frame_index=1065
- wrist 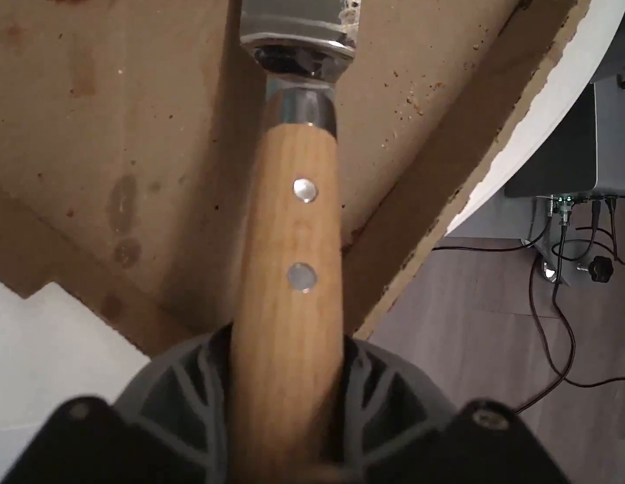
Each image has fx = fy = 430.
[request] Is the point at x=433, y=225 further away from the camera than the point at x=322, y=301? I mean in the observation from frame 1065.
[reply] Yes.
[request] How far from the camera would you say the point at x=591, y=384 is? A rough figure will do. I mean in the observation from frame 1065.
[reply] 1082 mm.
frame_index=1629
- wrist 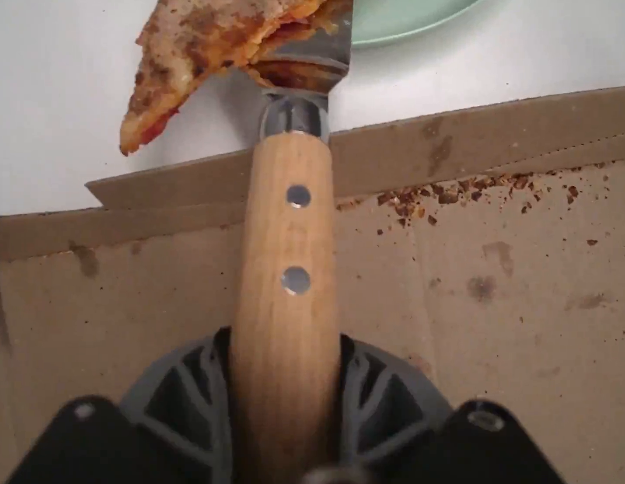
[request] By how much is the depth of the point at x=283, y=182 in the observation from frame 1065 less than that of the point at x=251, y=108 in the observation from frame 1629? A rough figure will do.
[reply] 63 mm.
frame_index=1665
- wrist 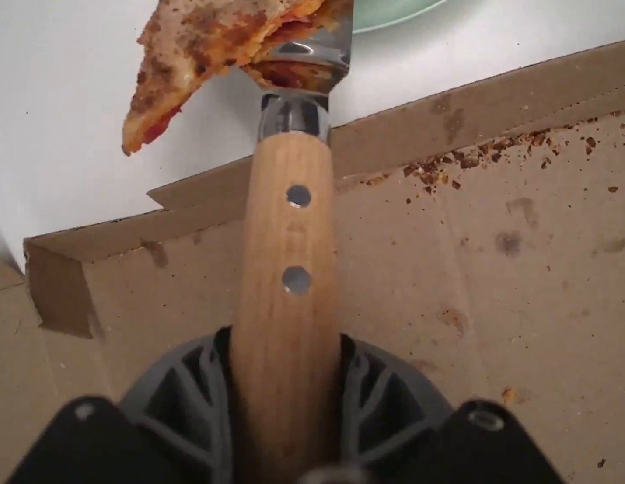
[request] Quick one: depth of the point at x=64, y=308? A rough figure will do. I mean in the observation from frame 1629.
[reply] 187 mm.
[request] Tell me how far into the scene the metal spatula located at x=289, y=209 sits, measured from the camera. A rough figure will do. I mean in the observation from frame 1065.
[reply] 119 mm.
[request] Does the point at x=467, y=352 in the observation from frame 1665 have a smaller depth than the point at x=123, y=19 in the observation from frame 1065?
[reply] No.
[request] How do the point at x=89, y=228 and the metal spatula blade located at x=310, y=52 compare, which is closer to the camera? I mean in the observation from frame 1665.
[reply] The metal spatula blade located at x=310, y=52.
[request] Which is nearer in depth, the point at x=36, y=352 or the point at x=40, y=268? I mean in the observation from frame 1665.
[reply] The point at x=40, y=268.
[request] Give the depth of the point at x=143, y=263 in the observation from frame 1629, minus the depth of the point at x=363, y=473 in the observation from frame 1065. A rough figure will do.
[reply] 114 mm.
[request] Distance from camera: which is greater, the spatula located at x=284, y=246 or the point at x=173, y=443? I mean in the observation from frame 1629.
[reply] The spatula located at x=284, y=246.
